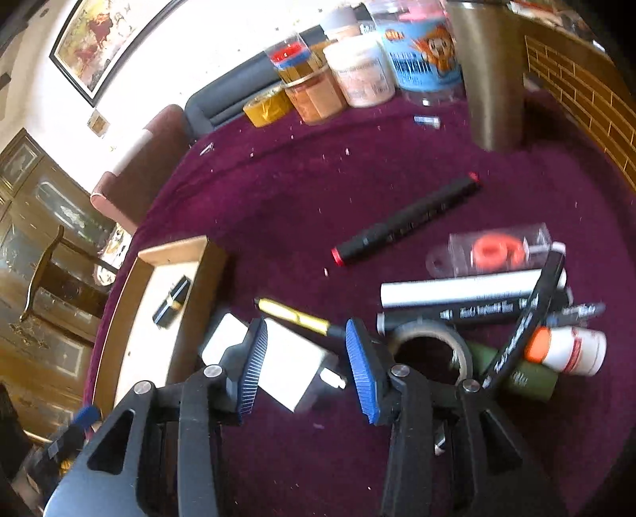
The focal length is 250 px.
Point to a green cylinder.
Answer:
[529,381]

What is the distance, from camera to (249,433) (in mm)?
158

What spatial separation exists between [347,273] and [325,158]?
0.559ft

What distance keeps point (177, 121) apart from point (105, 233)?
202.7 centimetres

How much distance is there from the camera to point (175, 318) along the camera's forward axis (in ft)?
0.869

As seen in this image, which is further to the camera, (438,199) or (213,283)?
(213,283)

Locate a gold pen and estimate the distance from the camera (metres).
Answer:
(293,315), 0.188 metres

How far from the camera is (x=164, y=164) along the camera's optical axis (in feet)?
4.371

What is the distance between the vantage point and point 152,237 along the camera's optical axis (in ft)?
1.412

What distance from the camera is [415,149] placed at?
231 millimetres

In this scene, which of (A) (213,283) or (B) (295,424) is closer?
(B) (295,424)

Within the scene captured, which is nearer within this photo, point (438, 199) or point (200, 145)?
point (438, 199)

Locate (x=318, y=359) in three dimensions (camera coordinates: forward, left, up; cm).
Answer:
(14.1, -0.7, -6.0)

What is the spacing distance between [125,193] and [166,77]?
0.966 m

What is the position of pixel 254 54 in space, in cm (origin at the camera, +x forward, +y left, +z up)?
(112.5, 33.0, 132.5)

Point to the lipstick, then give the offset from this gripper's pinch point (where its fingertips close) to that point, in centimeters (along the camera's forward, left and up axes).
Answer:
[172, 302], offset (12.6, 15.9, -1.2)

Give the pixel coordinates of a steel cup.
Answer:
(493, 76)

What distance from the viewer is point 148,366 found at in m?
0.248

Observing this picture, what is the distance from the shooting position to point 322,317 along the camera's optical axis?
18.6 cm

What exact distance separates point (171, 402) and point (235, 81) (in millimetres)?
1605

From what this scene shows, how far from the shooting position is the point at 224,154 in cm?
46.8

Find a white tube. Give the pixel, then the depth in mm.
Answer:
(461, 292), 131 mm

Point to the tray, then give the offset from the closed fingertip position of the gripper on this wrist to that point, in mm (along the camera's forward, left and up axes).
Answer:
(179, 255), offset (175, 175, 45)
